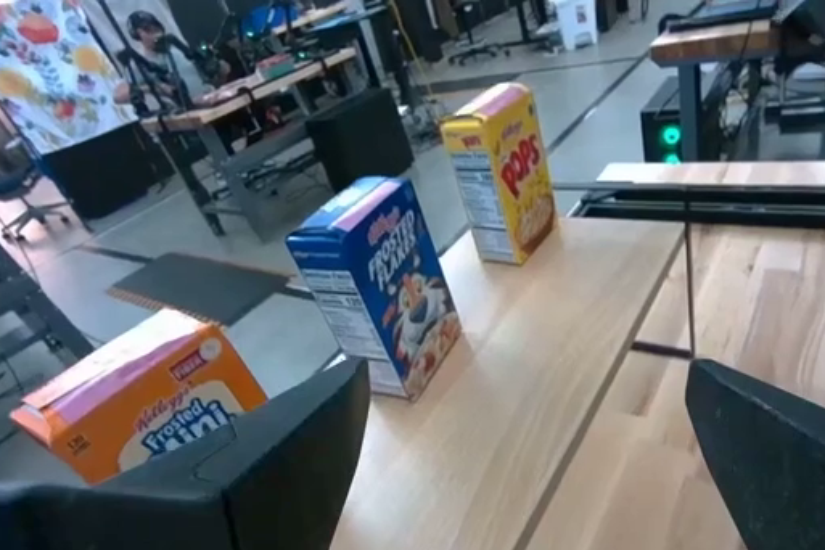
Input: From where the camera sits, is the yellow box seen at (492, 131) farther or closer than the orange box seen at (160, 386)?
Output: Farther
Input: Pretend the robot grabs the yellow box seen at (492, 131) and brings it to the orange box seen at (160, 386). Does the gripper carry it left or right in the frame?
Output: Left
Input: I'm trying to figure out the layout here. Is the blue cereal box seen at (361, 246) on the left or the right of the orange box seen at (160, 386) in the photo?
Output: Right
Input: To drag the orange box seen at (160, 386) across to the blue cereal box seen at (361, 246), does it go up or down in the image?
Output: Up
Input: With an aperture of 0.03 meters, is the gripper too narrow for the blue cereal box seen at (361, 246)? (Y/N)
Output: Y
Input: With the orange box seen at (160, 386) as the fixed target, is the yellow box seen at (492, 131) moved down or up in the image?
Output: Down
